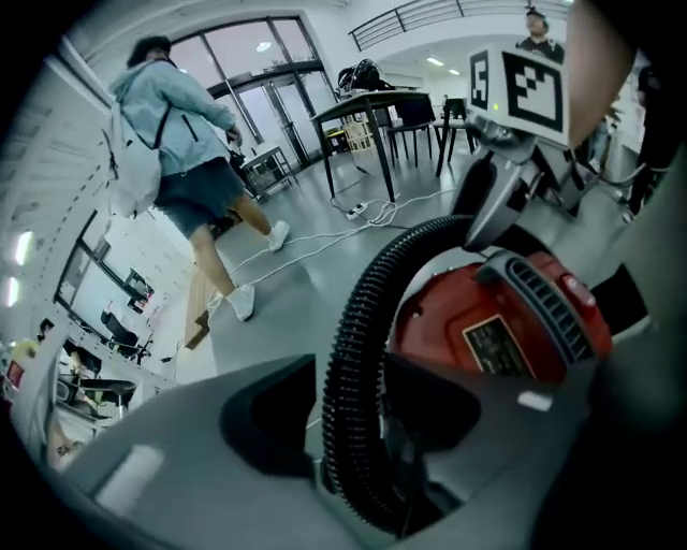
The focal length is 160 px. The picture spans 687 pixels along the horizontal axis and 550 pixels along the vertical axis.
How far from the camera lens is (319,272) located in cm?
88.6

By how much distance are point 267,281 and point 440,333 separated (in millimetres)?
1064

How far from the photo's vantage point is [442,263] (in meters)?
0.66

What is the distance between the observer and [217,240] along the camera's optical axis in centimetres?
239.0

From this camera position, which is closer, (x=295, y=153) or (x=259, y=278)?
(x=259, y=278)

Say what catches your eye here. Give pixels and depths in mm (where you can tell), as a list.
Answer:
- vacuum cleaner [488,321]: 105 mm
- hose [359,313]

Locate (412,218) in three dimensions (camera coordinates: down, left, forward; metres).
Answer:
(-0.335, -0.394, 0.935)

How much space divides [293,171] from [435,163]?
11.112ft

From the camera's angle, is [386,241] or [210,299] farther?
[210,299]

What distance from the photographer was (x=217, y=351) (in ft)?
2.41

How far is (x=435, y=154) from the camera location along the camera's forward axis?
1652 millimetres

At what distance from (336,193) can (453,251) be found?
1335 millimetres

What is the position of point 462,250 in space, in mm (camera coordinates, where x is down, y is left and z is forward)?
(-103, -532, 669)

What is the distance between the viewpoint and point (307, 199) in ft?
5.98

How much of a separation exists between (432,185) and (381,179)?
1.811ft

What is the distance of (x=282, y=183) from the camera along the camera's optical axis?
130.01 inches

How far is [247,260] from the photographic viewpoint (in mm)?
1320

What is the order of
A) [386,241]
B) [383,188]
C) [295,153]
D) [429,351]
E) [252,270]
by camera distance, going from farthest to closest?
[295,153]
[383,188]
[252,270]
[386,241]
[429,351]
